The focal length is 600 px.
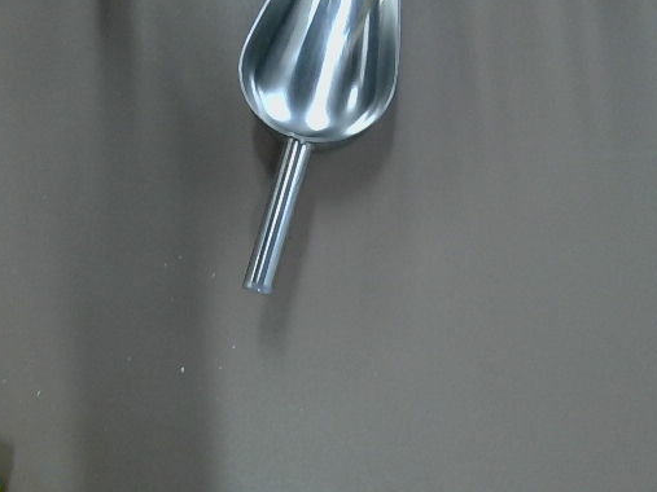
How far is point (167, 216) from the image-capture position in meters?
0.41

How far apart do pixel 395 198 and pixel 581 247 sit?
13.2 cm

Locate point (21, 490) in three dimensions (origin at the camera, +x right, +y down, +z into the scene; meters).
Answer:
(-0.207, 0.165, 0.393)

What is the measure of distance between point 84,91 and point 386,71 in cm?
20.8

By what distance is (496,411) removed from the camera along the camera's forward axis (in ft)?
1.35

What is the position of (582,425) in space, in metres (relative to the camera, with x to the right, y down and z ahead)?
(0.173, 0.123, 0.416)

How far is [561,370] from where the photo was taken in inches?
16.42

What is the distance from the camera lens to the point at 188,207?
41.0 centimetres

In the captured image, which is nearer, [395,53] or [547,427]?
[395,53]

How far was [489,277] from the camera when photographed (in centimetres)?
41.8

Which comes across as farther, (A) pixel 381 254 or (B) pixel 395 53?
(A) pixel 381 254

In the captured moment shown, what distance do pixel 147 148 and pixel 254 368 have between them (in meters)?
0.17

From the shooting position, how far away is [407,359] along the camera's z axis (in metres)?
0.41

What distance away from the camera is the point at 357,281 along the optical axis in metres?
0.41

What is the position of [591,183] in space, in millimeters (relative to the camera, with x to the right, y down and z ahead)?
(183, -44, 426)

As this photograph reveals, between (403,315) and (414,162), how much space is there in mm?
106

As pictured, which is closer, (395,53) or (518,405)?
(395,53)

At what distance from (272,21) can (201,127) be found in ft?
0.28

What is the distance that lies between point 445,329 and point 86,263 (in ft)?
0.82

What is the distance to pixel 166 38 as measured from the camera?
1.368 feet

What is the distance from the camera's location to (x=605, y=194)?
1.398 feet
